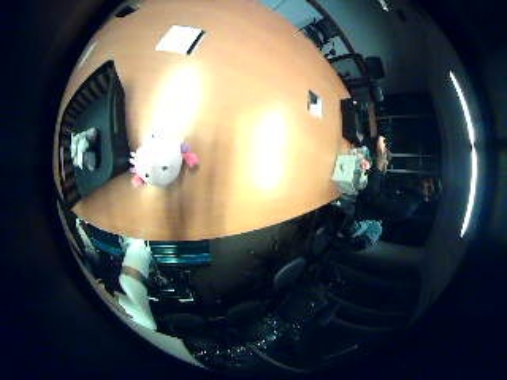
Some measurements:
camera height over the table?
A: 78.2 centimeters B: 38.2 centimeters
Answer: B
